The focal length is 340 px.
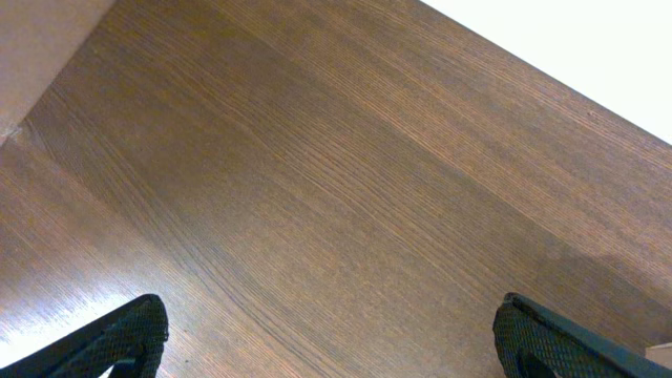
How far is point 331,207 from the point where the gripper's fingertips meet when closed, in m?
0.291

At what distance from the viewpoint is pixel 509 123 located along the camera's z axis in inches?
14.89

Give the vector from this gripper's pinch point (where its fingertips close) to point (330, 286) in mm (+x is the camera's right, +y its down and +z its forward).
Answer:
(-7, 72, 279)

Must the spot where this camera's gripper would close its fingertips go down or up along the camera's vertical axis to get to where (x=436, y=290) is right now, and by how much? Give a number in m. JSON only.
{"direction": "down", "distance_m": 0.073}

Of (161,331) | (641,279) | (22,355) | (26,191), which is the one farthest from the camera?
(26,191)

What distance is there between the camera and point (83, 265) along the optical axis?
407 mm

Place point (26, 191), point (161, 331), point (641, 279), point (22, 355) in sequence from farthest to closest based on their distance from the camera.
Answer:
point (26, 191) → point (22, 355) → point (641, 279) → point (161, 331)

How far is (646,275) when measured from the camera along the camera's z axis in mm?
343

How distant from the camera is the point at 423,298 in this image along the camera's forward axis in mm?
363

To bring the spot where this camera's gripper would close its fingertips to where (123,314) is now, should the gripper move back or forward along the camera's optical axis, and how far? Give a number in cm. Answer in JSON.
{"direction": "back", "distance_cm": 1.7}

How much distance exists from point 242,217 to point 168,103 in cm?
17.7

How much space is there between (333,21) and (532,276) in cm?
37.0

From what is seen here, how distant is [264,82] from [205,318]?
0.285 metres

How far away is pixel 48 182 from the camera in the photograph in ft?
1.404

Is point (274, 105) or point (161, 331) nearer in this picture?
point (161, 331)

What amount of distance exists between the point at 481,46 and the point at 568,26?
9.1 cm

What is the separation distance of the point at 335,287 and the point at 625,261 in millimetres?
301

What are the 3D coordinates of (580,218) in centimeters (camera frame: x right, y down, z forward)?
(25.6, 3.1, 35.7)

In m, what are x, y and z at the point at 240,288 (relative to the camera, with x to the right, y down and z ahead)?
(-0.109, 0.111, 0.384)

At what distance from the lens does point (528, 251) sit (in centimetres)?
35.8

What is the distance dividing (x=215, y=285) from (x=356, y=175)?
0.666 ft

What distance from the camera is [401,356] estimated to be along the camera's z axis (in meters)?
0.357

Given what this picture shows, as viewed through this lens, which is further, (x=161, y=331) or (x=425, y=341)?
(x=425, y=341)

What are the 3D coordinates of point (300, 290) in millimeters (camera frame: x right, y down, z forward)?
(-41, 111, 377)

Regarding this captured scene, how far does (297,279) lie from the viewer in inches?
14.92

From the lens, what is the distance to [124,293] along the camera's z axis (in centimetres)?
39.7

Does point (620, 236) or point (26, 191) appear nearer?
point (620, 236)
